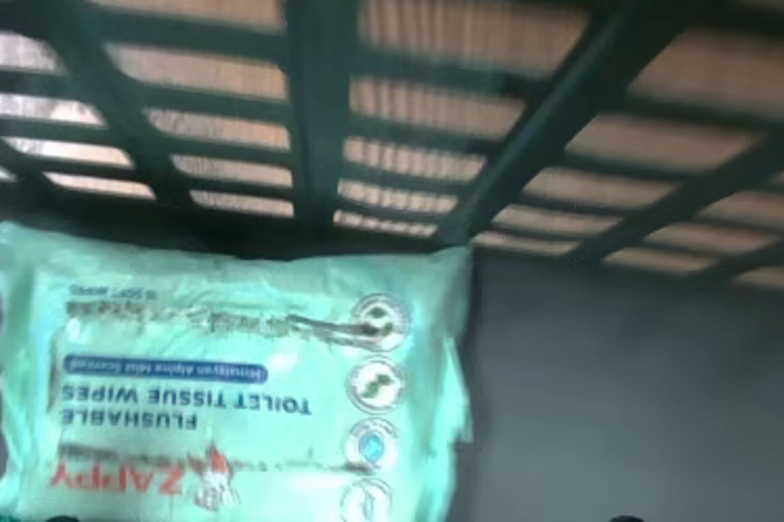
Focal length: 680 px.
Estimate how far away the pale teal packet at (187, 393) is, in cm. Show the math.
True size ~ 12.1 cm
Edges: (1, 383), (468, 409)
Size in pixels = sqrt((468 - 1)**2 + (409 - 383)**2) = 468 px
Distance from the camera = focal length * true size / size in pixels = 680 * 12.1 / 468 = 17.6 cm
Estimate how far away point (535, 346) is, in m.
0.197
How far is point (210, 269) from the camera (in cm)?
17.1
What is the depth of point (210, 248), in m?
0.185
